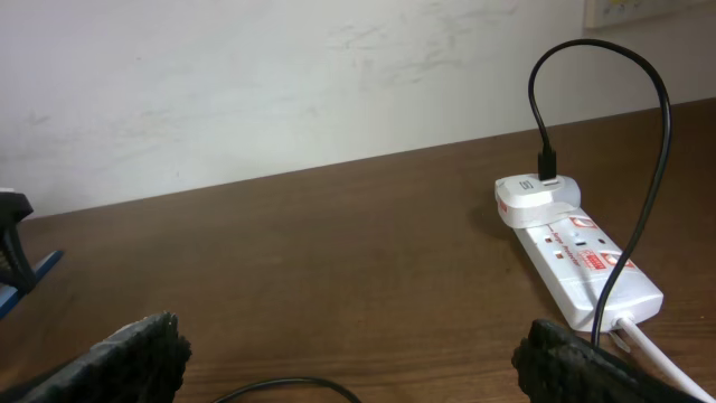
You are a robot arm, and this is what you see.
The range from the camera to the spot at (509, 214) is 343 millimetres.
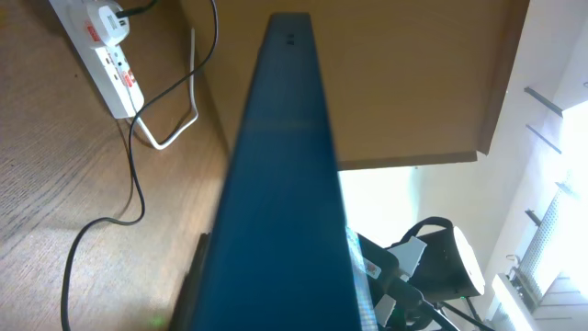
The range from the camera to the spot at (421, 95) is 808 millimetres.
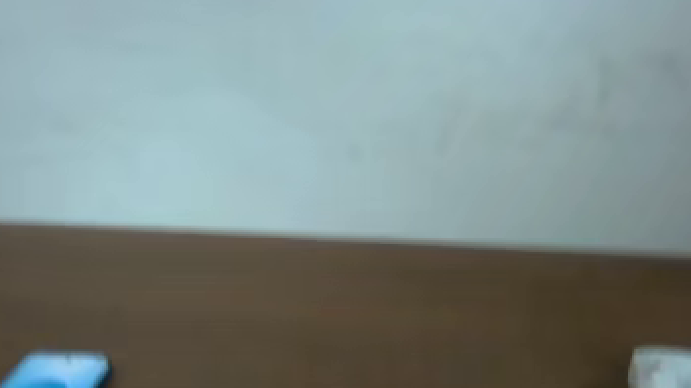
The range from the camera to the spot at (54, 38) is 636 millimetres.
